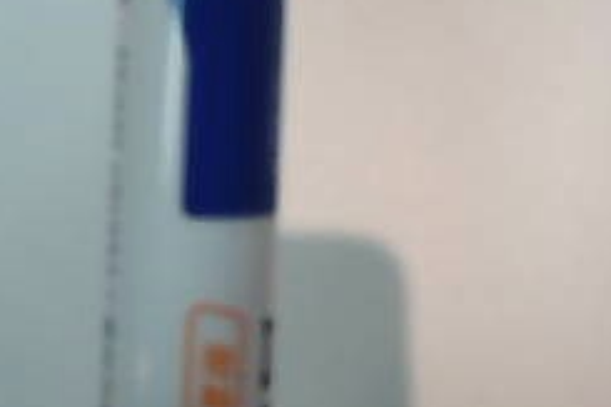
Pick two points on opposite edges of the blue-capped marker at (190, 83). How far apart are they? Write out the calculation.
Physical size ≈ 1.2 cm
Opposite edges: (118, 80), (277, 87)
Size in pixels = sqrt((277 - 118)^2 + (87 - 80)^2) = 159 px
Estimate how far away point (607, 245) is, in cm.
15.9
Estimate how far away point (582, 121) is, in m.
0.158
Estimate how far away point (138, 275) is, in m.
0.081
